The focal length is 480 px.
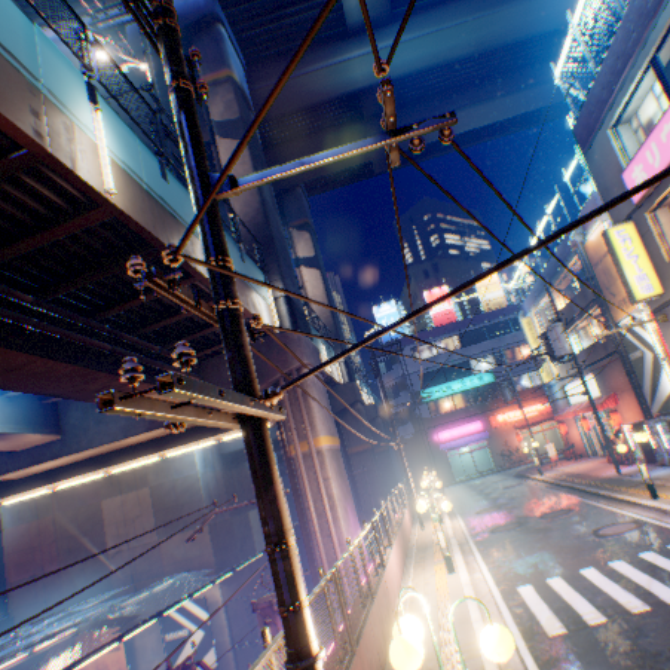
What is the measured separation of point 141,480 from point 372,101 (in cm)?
2731

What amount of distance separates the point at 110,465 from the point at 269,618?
1129 cm

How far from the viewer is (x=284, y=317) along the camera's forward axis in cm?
1898

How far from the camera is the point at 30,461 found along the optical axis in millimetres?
19015

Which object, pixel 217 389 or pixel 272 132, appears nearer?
pixel 217 389

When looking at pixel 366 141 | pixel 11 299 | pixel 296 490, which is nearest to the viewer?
pixel 366 141

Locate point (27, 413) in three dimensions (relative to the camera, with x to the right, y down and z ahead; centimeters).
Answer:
(-1069, 283, 1774)

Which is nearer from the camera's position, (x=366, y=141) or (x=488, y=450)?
(x=366, y=141)

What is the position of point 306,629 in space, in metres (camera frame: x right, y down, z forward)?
(-0.19, 2.07, 3.29)

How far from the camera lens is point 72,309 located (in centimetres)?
1284

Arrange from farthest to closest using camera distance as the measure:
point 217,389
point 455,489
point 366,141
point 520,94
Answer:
point 455,489
point 520,94
point 366,141
point 217,389

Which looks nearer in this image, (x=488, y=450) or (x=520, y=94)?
(x=520, y=94)

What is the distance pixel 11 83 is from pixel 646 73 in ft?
46.7

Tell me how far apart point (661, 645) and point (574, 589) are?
132 inches

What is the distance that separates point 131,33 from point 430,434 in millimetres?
39235

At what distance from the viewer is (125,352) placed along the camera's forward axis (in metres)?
13.9

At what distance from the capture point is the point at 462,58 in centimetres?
2758

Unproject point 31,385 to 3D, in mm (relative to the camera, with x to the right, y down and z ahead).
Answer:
(-7689, 1343, 12962)

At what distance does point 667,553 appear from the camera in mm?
10110

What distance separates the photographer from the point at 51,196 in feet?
29.7

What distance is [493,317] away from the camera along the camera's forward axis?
1944 inches

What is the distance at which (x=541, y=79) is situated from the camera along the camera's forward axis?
3103 centimetres

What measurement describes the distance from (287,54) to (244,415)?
28032mm
